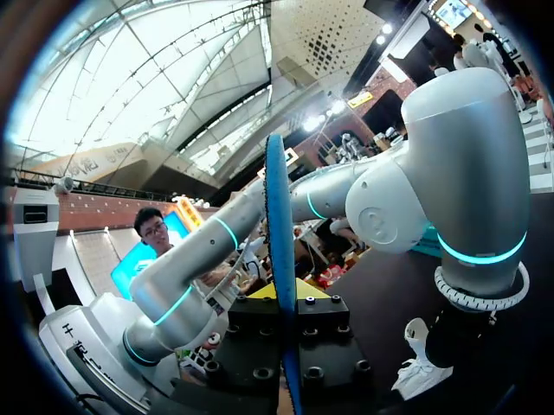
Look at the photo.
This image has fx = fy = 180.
Relative to the camera, the surface at (378, 135) sits at a depth of 4.5 m.
A straight line from the surface at (378, 135) to the surface at (144, 201) would be 6.3 m long.
The camera sees the surface at (203, 161) at a depth of 6.0 m.
The range from the camera to the surface at (241, 129) is 6.2 m.
From where the picture was taken, the surface at (146, 184) is about 4.1 m away.
Judging by eye, the surface at (226, 94) is 4.6 m from the camera.
The range from the camera to the surface at (414, 290) is 0.4 m.
